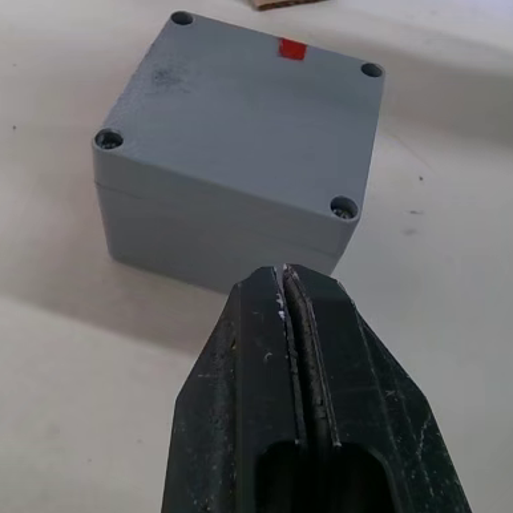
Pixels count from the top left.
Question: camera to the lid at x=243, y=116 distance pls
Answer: 15.7 centimetres.

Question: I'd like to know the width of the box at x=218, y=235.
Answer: 7.4 centimetres.

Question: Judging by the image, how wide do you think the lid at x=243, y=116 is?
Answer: 7.4 centimetres.

